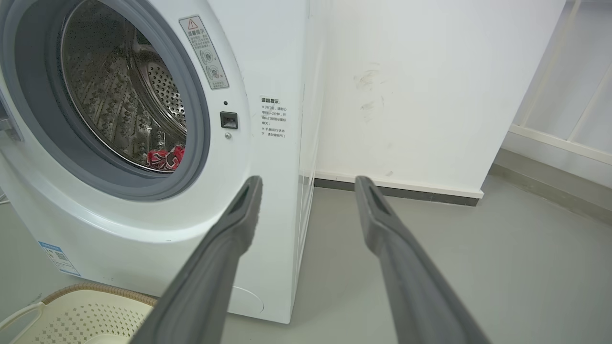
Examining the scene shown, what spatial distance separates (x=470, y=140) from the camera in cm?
86.9

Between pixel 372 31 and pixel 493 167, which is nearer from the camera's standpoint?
pixel 372 31

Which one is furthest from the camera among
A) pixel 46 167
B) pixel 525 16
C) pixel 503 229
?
pixel 503 229

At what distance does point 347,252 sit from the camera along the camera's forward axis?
749mm

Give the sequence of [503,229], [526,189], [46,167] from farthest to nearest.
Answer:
[526,189] > [503,229] > [46,167]

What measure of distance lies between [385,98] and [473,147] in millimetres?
391

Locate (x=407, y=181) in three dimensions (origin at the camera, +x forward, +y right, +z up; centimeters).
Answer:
(98.3, 43.0, -4.8)

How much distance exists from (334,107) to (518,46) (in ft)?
2.011

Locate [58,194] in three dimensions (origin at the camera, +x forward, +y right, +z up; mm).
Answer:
(438, -480, -48)

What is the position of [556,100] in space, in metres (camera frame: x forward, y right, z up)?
(1.104, 1.252, 0.344)

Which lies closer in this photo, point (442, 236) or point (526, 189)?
point (442, 236)

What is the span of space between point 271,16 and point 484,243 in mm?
957

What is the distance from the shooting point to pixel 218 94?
0.302 metres

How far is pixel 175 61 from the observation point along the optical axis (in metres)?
0.287

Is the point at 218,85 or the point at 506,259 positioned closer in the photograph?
the point at 218,85

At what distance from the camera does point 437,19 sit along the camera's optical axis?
710 millimetres

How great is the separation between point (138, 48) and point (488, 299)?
1204mm

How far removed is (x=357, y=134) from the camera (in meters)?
0.924

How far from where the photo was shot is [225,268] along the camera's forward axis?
0.071m

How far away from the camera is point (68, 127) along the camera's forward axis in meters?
0.426

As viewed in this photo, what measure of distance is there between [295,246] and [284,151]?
0.620 feet

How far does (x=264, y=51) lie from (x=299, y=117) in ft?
0.264

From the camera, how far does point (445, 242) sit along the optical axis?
31.27 inches
